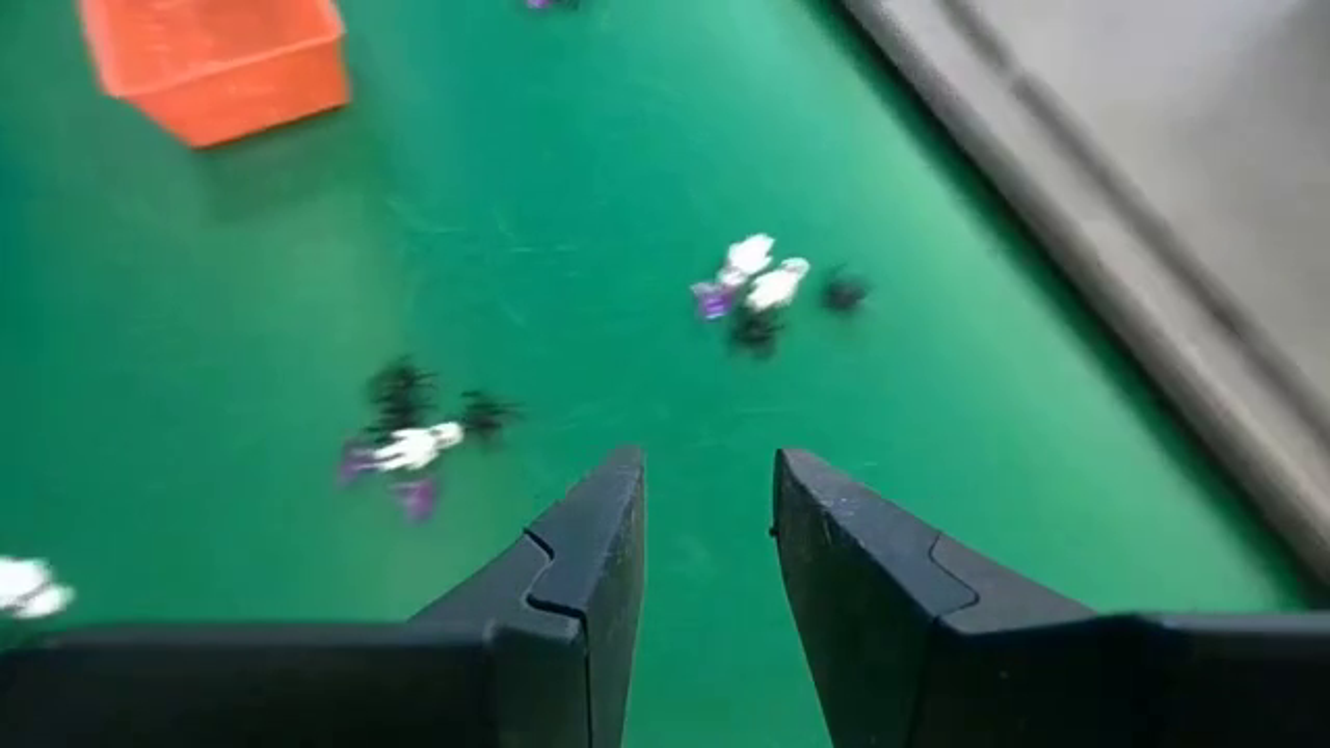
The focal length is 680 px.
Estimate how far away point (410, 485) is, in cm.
31.6
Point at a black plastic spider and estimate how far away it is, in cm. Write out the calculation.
Position in the image: (404, 383)
Edges: (400, 428), (403, 357)
Size in pixels = sqrt((403 - 400)^2 + (428 - 357)^2) = 71 px
True size: about 3.6 cm
Depth = focal length * true size / size in pixels = 680 * 3.6 / 71 = 34.5 cm
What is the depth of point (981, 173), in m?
0.418
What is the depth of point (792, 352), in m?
0.359
